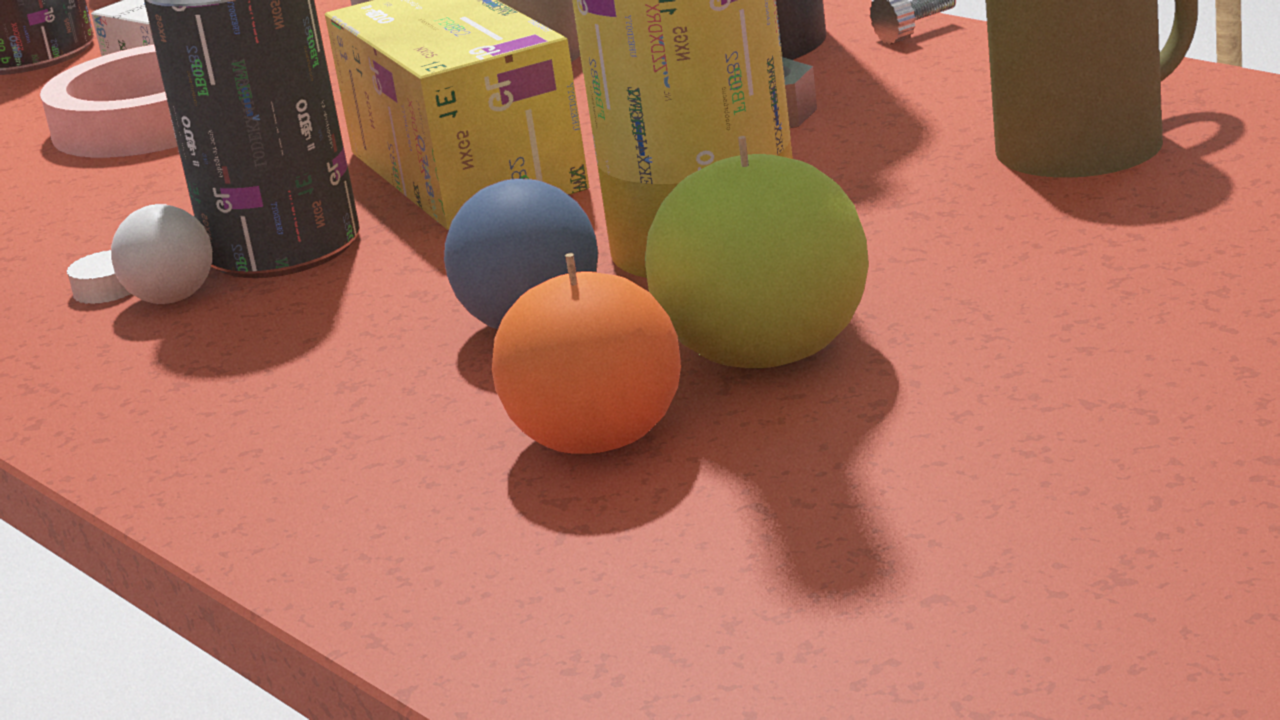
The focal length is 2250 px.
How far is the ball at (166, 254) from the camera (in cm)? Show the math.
Physical span ≈ 3.9 cm
Opposite edges: (111, 254), (211, 254)
Apparent span = 211 − 111 = 100 px
Depth = focal length × physical span / apparent span = 2250 × 3.9 / 100 = 87.8 cm
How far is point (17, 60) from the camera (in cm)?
122.8
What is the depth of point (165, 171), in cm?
105.6
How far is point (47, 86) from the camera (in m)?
1.121
